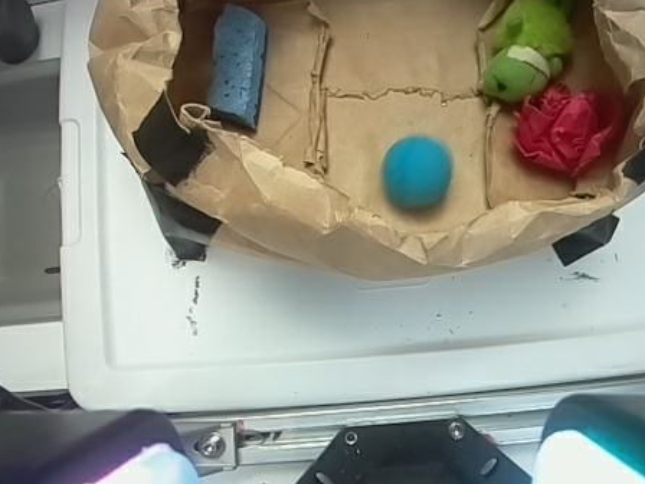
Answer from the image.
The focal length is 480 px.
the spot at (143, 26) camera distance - 8.2 in
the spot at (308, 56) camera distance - 12.1 in
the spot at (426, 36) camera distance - 12.0 in
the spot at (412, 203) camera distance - 11.2 in
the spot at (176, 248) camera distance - 11.5 in
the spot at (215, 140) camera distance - 7.0 in
